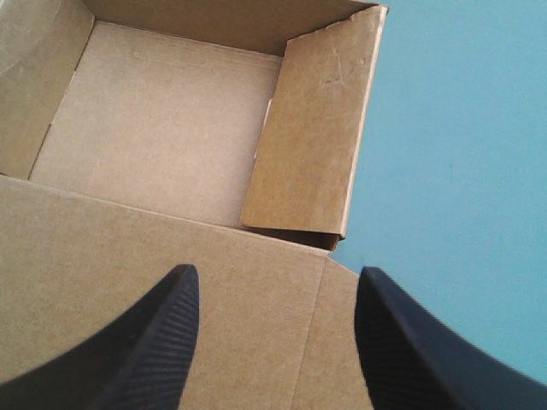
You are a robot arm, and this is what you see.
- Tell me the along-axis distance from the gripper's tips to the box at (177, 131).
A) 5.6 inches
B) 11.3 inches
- B) 11.3 inches
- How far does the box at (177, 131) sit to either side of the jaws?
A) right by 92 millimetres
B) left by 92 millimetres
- B) left by 92 millimetres
